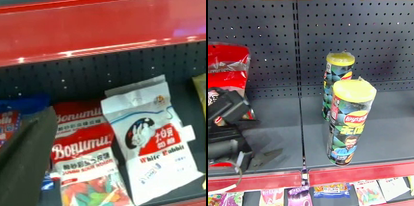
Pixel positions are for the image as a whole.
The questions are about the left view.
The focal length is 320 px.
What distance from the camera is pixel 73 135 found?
2.043 ft

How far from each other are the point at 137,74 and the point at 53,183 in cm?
28.8

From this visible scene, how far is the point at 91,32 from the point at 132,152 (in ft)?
1.23

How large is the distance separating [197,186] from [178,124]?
122mm

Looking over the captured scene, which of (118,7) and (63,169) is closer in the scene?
(118,7)

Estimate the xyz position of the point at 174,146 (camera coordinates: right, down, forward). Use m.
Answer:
(0.134, 0.082, 0.580)

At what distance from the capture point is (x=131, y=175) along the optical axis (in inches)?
22.45

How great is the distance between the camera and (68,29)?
0.24 meters

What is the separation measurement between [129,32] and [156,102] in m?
0.41

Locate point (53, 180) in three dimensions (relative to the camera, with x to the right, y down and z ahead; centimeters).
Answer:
(-8.9, 14.4, 60.0)

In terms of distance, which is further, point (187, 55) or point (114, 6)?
point (187, 55)

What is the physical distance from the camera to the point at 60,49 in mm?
242

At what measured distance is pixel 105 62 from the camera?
0.67 meters

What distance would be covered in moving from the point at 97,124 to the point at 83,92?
4.67 inches

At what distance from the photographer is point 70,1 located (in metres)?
0.23

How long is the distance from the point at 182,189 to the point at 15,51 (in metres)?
0.42

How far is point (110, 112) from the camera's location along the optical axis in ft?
2.05

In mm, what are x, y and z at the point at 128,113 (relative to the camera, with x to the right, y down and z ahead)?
(51, 21, 621)

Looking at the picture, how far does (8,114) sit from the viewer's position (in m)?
0.68

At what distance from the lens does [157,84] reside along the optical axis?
690mm
